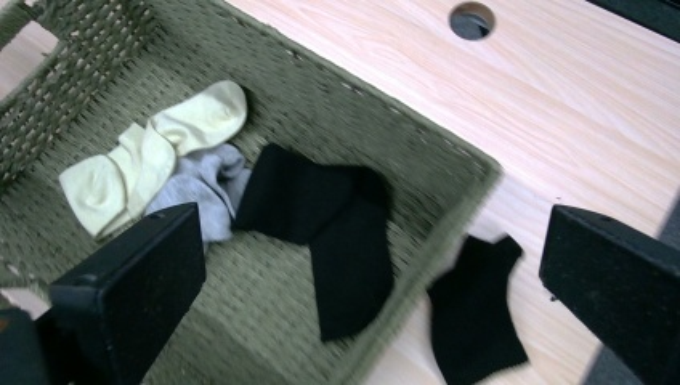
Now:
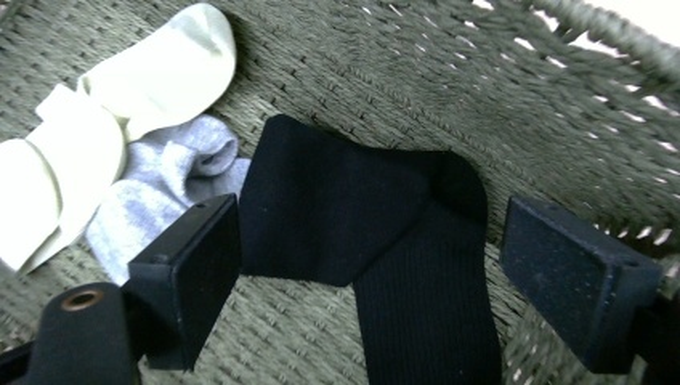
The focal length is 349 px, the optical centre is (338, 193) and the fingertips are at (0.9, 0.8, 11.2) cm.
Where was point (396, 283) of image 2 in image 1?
[334, 242]
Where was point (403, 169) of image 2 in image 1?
[339, 176]
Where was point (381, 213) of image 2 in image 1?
[326, 200]
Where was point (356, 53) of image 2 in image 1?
[316, 112]
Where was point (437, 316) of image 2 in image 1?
[357, 263]
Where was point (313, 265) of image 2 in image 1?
[285, 231]
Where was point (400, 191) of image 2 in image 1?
[336, 188]
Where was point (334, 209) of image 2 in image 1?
[299, 198]
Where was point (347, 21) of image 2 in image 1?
[309, 96]
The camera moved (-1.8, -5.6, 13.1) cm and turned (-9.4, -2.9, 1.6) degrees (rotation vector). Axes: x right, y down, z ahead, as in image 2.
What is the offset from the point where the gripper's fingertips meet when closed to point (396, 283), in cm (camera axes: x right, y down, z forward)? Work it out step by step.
Same point in image 1: (334, 242)
Lens distortion: small
With the camera's turn undone = (334, 242) rotated by (9.4, 2.9, -1.6) degrees = (352, 184)
Disparity in y = 184 - 283 = -99 px
Pixels from centre = 184 - 193 = -9 px
Depth = (focal length * move down - pixels from centre * move ahead) / disparity = (349 * (-5.6) - (-9) * 13.1) / (-99) = (-1954.4 - (-117.9)) / (-99) = -1836.5 / (-99) = 18.6 cm
Right of the camera = (x - centre x) * depth / focal length = (396 - 338) * 18.6 / 349 = 3.1 cm
Down from the camera = (y - centre y) * depth / focal length = (283 - 193) * 18.6 / 349 = 4.8 cm
From the fingertips = (right, down, depth) - fingertips = (3.1, 4.8, 18.6) - (0.9, 0.8, 11.2) = (2.2, 4.0, 7.4) cm
Between the fingers? no
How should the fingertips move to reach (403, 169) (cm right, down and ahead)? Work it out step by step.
Same point in image 1: (339, 176)
Lens distortion: small
With the camera's turn undone = (339, 176) rotated by (9.4, 2.9, -1.6) degrees = (356, 117)
Disparity in y = 117 - 169 = -52 px
Pixels from centre = 117 - 193 = -76 px
Depth = (focal length * move down - pixels from centre * move ahead) / disparity = (349 * (-5.6) - (-76) * 13.1) / (-52) = (-1954.4 - (-995.6)) / (-52) = -958.8 / (-52) = 18.4 cm
Right of the camera = (x - centre x) * depth / focal length = (403 - 338) * 18.4 / 349 = 3.4 cm
Down from the camera = (y - centre y) * depth / focal length = (169 - 193) * 18.4 / 349 = -1.3 cm
From the fingertips = (right, down, depth) - fingertips = (3.4, -1.3, 18.4) - (0.9, 0.8, 11.2) = (2.5, -2.1, 7.2) cm
Between the fingers? no
